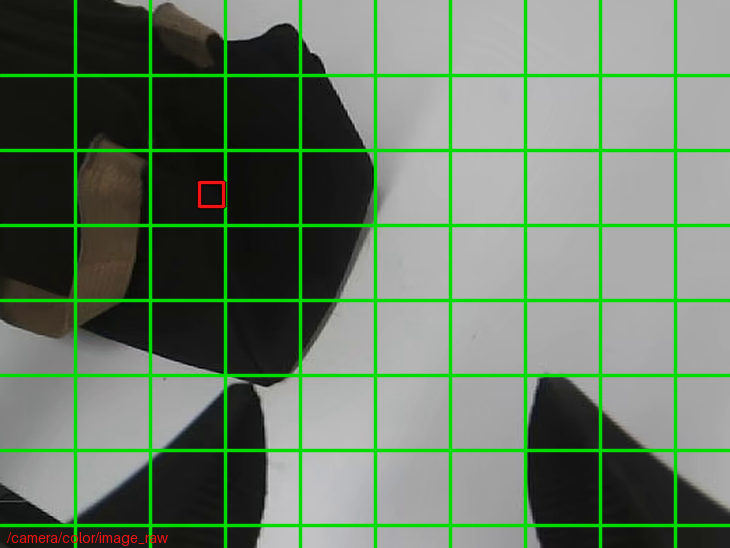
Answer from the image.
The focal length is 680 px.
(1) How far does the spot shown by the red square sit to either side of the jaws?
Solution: left: 7.4 cm
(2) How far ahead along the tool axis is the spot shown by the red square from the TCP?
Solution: 17.2 cm
